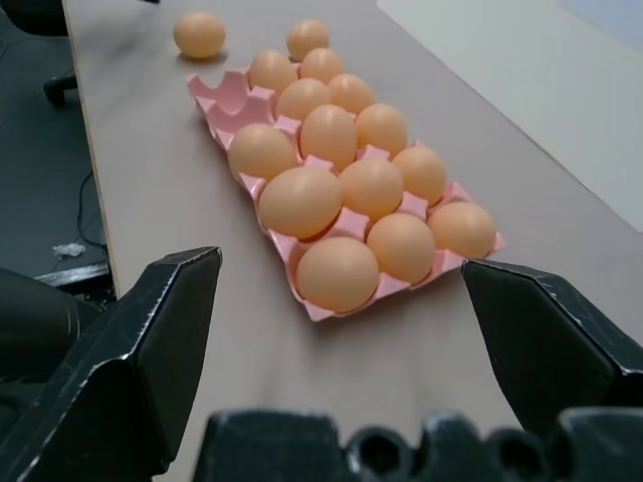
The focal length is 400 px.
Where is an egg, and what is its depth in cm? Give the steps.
Position in the image: (338, 273)
Edges: (301, 257), (374, 289)
Size in pixels = √((374 − 301)² + (289 − 257)²) = 80 px
Actual size ≈ 4.1 cm
Depth = focal length × actual size / size in pixels = 400 × 4.1 / 80 = 20.5 cm
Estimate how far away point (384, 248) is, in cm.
21.1
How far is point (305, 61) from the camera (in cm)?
33.7
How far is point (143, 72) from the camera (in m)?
0.359
